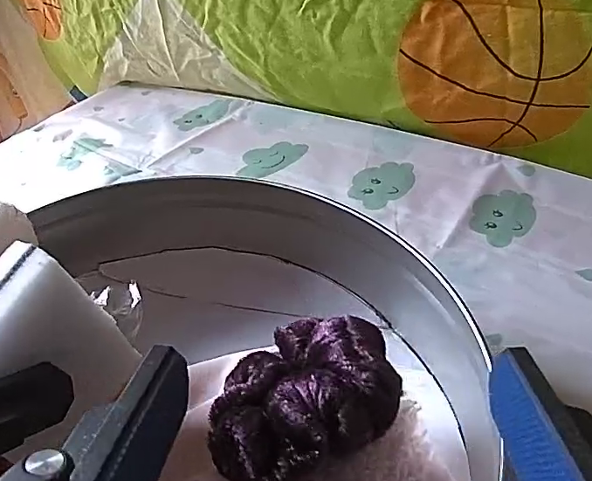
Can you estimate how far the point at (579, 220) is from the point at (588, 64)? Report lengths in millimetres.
108

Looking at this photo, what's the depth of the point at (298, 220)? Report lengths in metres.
0.266

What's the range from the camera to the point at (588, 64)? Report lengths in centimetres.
30.4

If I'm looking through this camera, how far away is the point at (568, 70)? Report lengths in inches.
12.4

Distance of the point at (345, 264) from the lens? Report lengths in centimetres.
26.4

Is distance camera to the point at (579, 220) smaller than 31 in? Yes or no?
Yes

